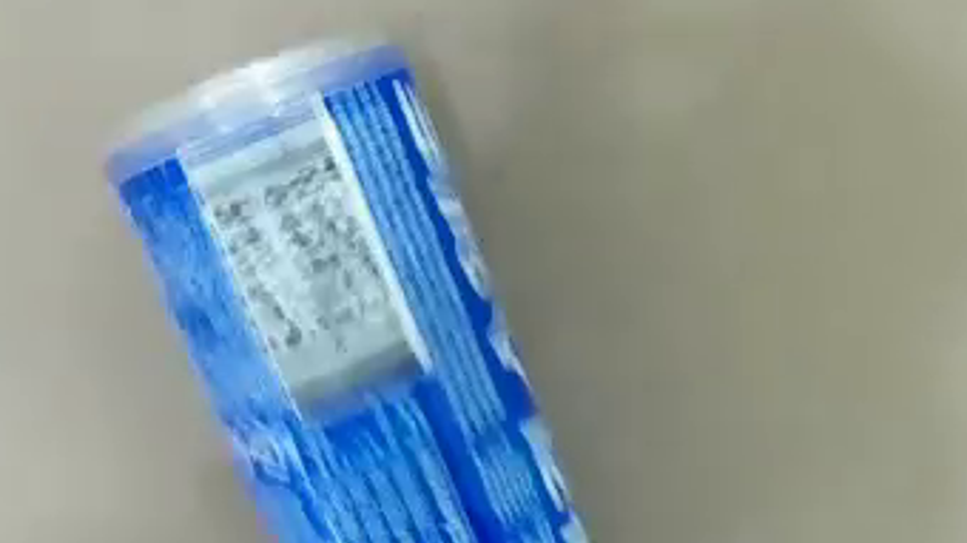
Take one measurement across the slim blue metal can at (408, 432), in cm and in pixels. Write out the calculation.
Actual size ≈ 4.9 cm
Edge pixels: (256, 500), (523, 381)
Size in the image = √((523 − 256)² + (500 − 381)²) = 292 px
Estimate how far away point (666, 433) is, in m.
0.21
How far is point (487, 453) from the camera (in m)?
0.16
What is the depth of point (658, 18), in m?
0.19
